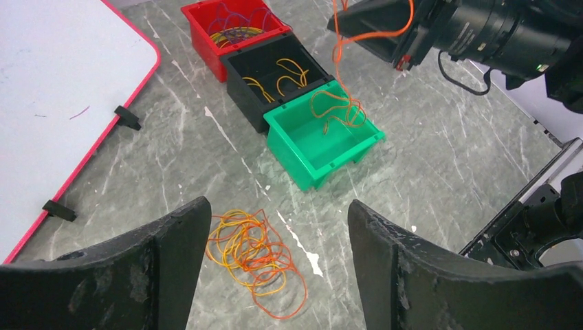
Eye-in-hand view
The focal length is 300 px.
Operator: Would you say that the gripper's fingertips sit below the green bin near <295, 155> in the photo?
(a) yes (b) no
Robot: a
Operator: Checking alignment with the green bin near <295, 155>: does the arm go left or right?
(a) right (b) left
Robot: a
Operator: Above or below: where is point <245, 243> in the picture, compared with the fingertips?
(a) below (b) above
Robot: a
